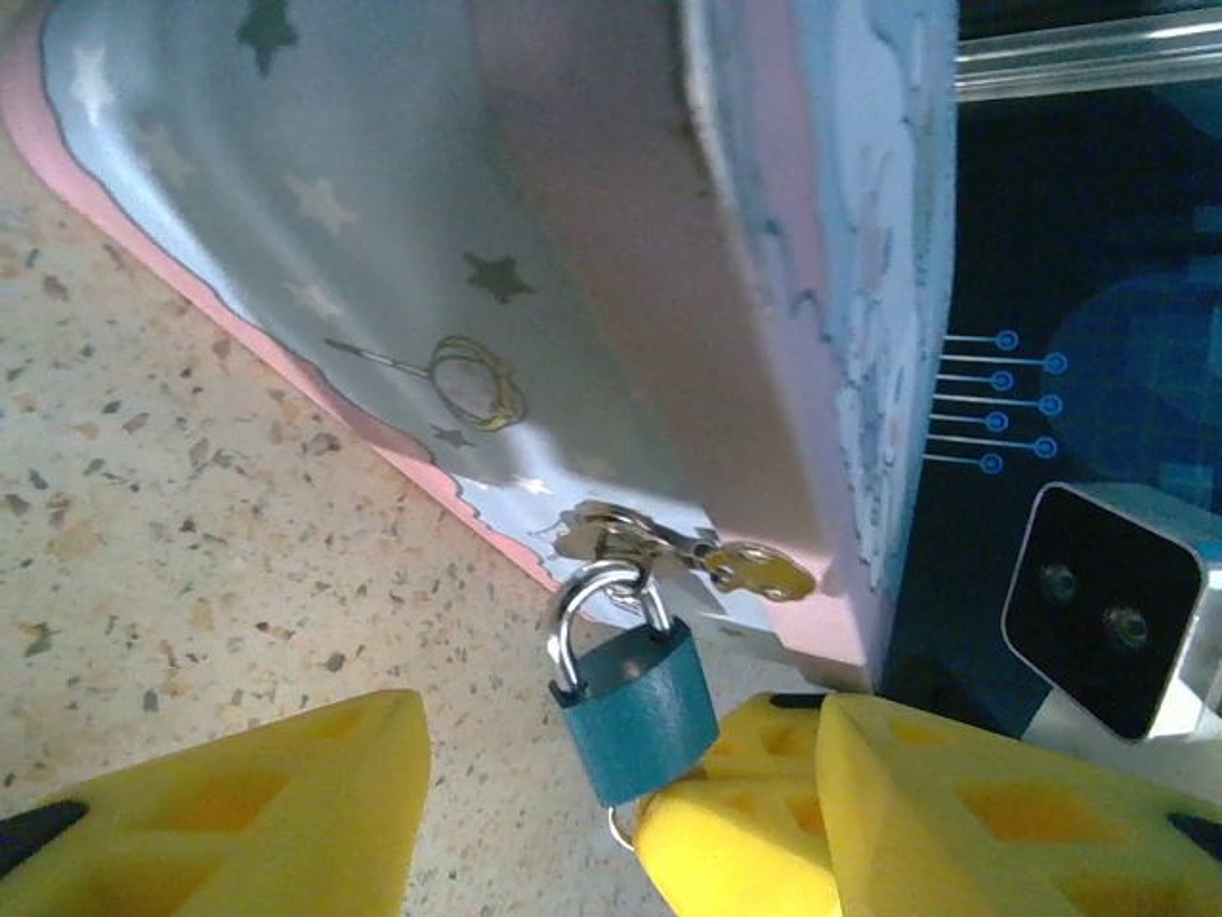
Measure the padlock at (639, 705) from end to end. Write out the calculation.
Actual size ≈ 3.9 cm
Endpoints: (581, 569), (671, 780)
Apparent size = √((671 - 581)² + (780 - 569)²) = 229 px
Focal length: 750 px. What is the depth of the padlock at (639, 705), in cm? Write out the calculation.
Depth = focal length × actual size / apparent size = 750 × 3.9 / 229 = 12.8 cm
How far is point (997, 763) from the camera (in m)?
0.07
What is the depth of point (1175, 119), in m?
0.63
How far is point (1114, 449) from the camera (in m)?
0.60
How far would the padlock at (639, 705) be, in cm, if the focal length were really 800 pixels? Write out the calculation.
Depth = focal length × actual size / apparent size = 800 × 3.9 / 229 = 13.6 cm
